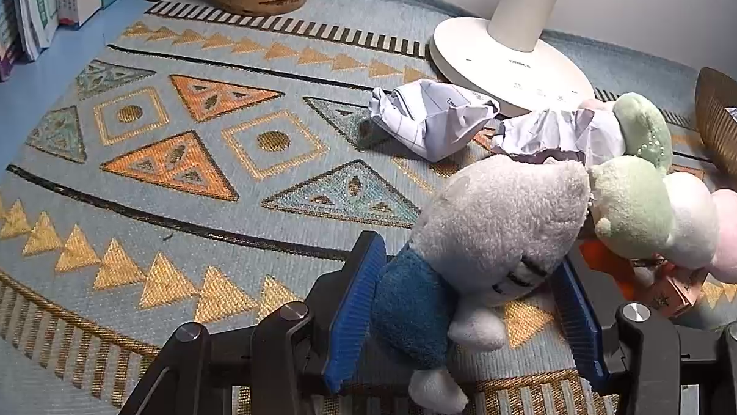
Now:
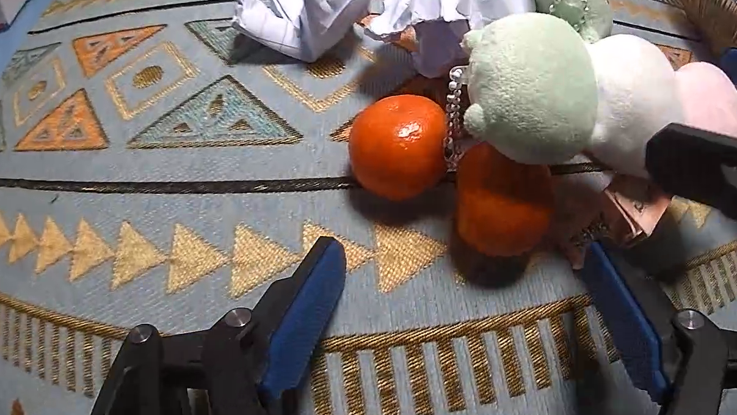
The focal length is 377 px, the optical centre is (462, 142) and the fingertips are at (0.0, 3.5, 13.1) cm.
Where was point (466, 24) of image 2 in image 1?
[576, 155]
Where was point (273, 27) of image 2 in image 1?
[407, 127]
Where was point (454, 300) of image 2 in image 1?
[560, 354]
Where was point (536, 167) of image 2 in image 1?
[629, 259]
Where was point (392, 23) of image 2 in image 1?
[519, 146]
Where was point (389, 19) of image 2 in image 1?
[515, 142]
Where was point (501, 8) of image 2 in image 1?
[605, 148]
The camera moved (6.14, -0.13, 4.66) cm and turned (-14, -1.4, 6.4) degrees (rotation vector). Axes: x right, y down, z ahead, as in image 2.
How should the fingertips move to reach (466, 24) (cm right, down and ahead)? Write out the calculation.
In image 1: (576, 155)
Lens distortion: small
Corrected for the turn = (576, 155) rotated by (14, 1.4, -6.4) degrees = (585, 48)
Shift in x = 585 - 466 = 119 px
Pixels from centre = 585 - 462 = 123 px
Depth = (focal length · move right - pixels from centre · move ahead) / shift = (377 · 6.14 - 123 · 4.66) / 119 = (2314.78 - 573.18) / 119 = 1741.6 / 119 = 14.6 cm
Right of the camera = (x - centre x) · depth / focal length = (466 - 462) · 14.6 / 377 = 0.2 cm
Down from the camera = (y - centre y) · depth / focal length = (24 - 142) · 14.6 / 377 = -4.6 cm
From the fingertips = (right, down, depth) - fingertips = (0.2, -4.6, 14.6) - (0.0, 3.5, 13.1) = (0.2, -8.1, 1.5) cm
Would closing now pinch that exact spot? no
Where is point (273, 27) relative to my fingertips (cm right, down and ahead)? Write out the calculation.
In image 1: (407, 127)
Lens distortion: too large to triangulate
Depth ≈ 16.0 cm
Right of the camera ≈ -9.2 cm
Down from the camera ≈ -5.6 cm
From the fingertips = (right, down, depth) - fingertips = (-9.2, -5.6, 16.0) - (0.0, 3.5, 13.1) = (-9.2, -9.1, 2.9) cm
Would closing now pinch that exact spot? no
